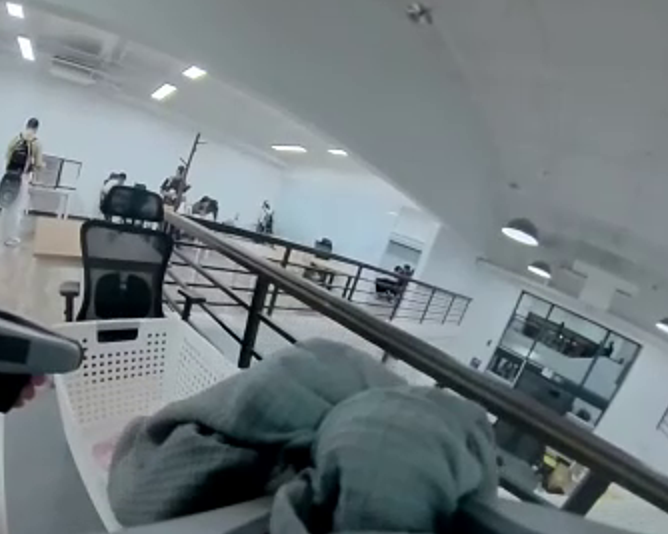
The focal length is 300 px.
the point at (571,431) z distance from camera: 0.5 m
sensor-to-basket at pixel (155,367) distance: 0.6 m
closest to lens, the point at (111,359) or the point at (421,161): The point at (111,359)
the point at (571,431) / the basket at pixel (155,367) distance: 0.9 m
